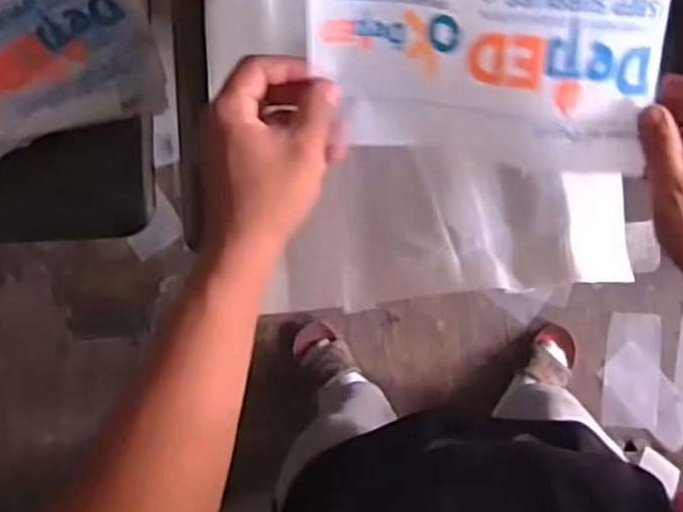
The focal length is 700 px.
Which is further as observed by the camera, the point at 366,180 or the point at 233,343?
the point at 366,180

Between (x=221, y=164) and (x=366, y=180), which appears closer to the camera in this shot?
(x=221, y=164)

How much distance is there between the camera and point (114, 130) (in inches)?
27.47

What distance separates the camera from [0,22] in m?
0.691

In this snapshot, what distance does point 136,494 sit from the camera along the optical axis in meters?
0.399

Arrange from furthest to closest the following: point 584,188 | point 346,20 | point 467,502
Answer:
point 584,188
point 346,20
point 467,502

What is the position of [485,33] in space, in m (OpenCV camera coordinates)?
(0.090, -0.139, 0.425)

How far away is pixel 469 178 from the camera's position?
55.2 centimetres

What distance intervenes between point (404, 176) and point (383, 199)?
0.082ft

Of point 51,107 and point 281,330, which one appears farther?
point 281,330

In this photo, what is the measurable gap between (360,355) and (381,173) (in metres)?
0.975

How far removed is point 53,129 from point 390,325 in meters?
0.903

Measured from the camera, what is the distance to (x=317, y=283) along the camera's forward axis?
1.827ft

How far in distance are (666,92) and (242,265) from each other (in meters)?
0.306

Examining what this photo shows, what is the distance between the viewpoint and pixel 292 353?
147.8 cm

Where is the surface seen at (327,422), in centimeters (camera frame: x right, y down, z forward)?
(-1.2, 18.2, 79.3)

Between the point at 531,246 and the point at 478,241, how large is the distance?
42 millimetres

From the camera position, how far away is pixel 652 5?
0.413 meters

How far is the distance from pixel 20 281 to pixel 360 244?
1167 mm

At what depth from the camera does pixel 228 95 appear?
43.2 cm

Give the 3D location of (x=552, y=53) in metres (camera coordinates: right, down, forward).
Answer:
(0.132, -0.127, 0.421)

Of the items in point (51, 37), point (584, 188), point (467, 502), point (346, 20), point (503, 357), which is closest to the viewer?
point (467, 502)

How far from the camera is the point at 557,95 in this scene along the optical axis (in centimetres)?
43.0
